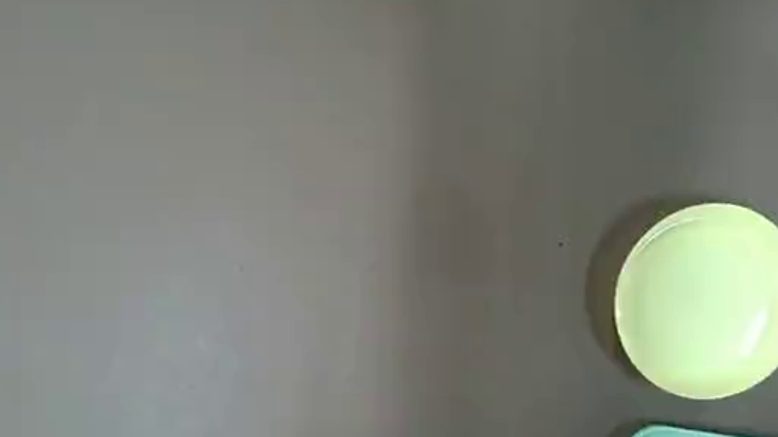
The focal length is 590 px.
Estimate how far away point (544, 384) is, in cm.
56.6
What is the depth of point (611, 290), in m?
0.561
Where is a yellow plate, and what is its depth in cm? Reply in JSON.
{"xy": [708, 305], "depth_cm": 56.3}
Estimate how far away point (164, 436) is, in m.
0.554
